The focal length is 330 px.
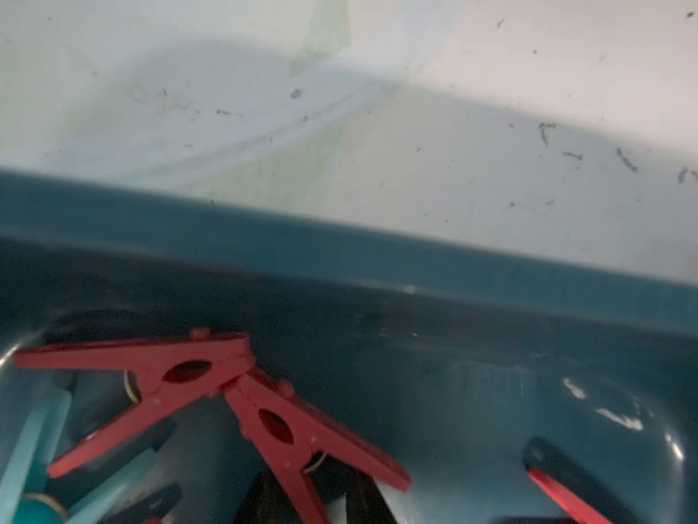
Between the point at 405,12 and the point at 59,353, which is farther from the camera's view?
the point at 405,12

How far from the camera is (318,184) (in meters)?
0.097

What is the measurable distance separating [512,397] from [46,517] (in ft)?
0.438

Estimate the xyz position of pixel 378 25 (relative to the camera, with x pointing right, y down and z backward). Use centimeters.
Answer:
(0.8, -6.4, -10.2)

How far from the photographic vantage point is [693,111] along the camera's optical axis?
12.7cm

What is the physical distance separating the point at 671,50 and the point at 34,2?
189mm

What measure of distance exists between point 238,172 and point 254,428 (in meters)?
0.065

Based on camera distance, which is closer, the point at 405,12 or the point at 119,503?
the point at 119,503

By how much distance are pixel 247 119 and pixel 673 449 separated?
0.169 meters

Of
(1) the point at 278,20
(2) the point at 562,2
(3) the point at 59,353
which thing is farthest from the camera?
(2) the point at 562,2

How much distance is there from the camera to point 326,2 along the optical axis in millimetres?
99

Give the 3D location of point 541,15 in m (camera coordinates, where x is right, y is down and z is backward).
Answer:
(0.058, -0.070, -0.114)

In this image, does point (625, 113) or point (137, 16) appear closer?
point (137, 16)

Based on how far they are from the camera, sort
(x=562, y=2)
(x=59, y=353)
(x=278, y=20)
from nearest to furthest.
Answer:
(x=59, y=353) → (x=278, y=20) → (x=562, y=2)

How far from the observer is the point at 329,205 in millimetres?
98

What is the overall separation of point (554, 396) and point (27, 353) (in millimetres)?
152

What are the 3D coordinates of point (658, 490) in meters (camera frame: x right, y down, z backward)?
(0.102, 0.072, -0.119)

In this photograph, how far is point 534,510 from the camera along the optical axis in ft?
0.359

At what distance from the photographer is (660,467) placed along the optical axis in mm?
120

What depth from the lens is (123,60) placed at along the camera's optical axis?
8.6cm

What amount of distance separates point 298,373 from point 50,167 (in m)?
0.084

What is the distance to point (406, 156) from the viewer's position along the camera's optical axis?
10.3 cm

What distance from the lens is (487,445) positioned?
106 millimetres
